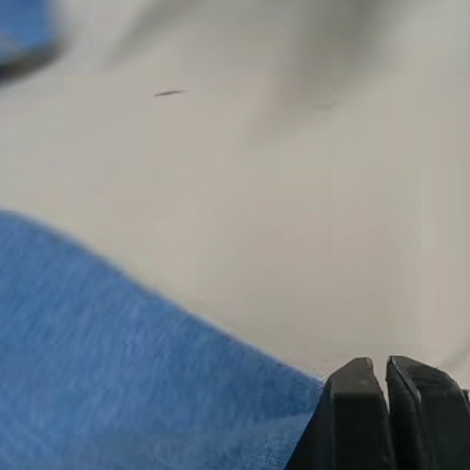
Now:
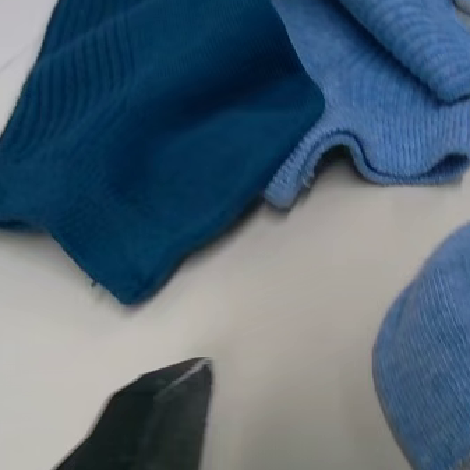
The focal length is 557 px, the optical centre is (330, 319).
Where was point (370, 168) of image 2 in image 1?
out of view
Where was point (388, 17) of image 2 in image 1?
out of view
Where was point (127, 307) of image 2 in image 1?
out of view
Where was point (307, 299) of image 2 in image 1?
out of view
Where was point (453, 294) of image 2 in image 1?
out of view
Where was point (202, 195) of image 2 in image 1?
out of view
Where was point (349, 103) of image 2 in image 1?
out of view
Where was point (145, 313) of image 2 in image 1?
out of view
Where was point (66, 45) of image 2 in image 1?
out of view
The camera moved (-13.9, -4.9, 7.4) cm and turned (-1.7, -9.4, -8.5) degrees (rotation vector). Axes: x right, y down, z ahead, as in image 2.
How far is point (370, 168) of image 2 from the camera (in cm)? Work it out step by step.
Same point in image 1: out of view, so can't triangulate
Depth by eye ≈ 13.6 cm
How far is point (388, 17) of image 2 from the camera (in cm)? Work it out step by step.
Same point in image 1: out of view, so can't triangulate
Depth by eye ≈ 14.6 cm
